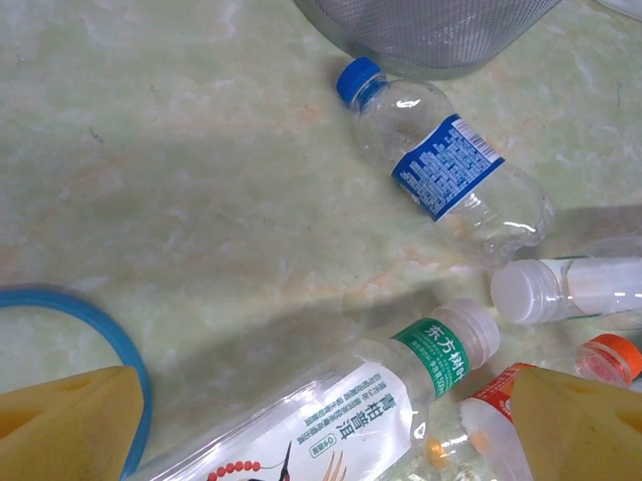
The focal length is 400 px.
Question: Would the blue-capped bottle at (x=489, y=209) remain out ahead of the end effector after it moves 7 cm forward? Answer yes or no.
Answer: yes

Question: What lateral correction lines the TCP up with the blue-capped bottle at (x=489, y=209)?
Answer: 9.1 cm to the right

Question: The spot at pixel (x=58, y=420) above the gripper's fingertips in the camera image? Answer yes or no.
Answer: no

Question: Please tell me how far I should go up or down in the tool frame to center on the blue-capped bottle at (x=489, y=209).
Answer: 2.0 cm down

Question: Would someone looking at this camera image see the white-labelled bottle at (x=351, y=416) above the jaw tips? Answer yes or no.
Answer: no

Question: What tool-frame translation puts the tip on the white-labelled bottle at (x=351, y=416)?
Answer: 1.2 cm to the right, 8.1 cm down and 4.6 cm forward

